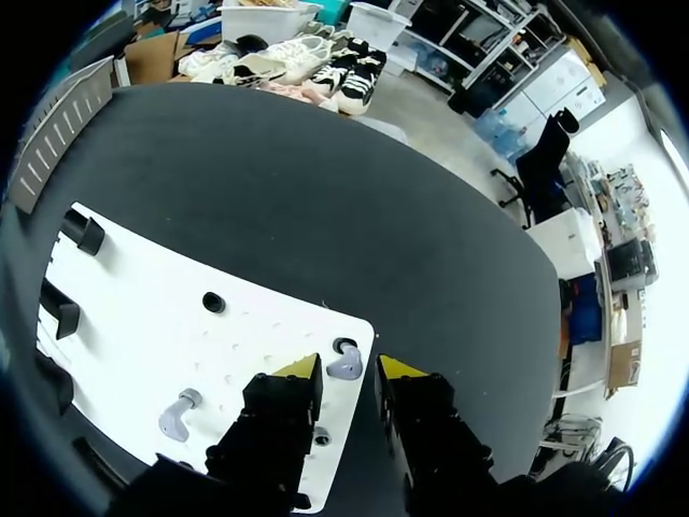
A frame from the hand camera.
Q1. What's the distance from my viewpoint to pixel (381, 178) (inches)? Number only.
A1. 7.6

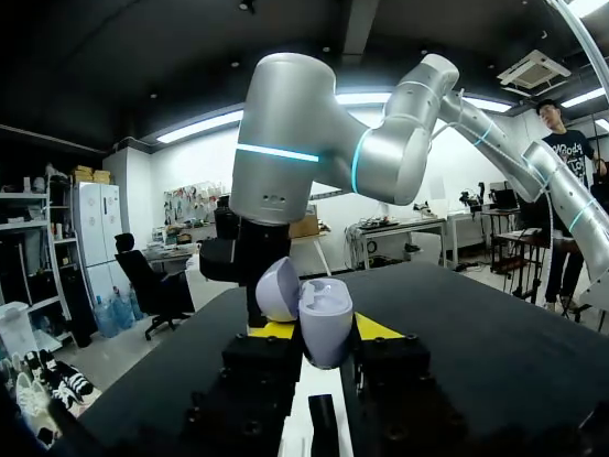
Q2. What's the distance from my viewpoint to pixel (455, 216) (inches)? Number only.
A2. 96.8

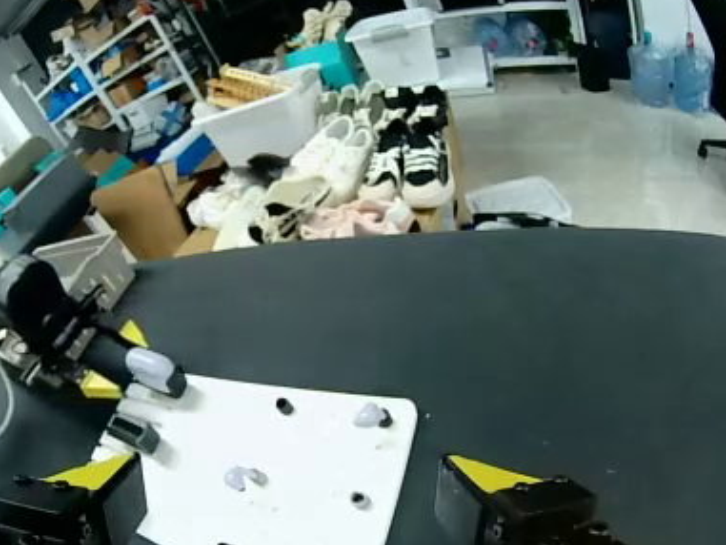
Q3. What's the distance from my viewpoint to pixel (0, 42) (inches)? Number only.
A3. 109.6

